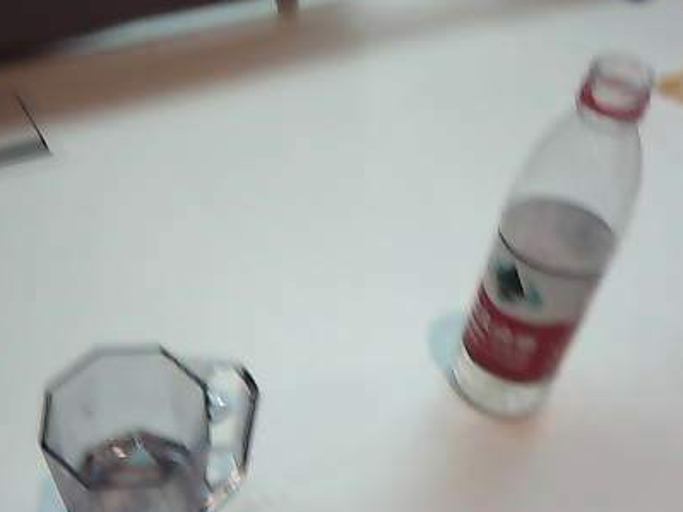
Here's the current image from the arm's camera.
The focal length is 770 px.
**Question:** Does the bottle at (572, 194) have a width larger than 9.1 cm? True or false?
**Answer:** False

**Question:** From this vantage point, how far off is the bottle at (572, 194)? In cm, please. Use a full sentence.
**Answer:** The range from the camera to the bottle at (572, 194) is 39.5 cm.

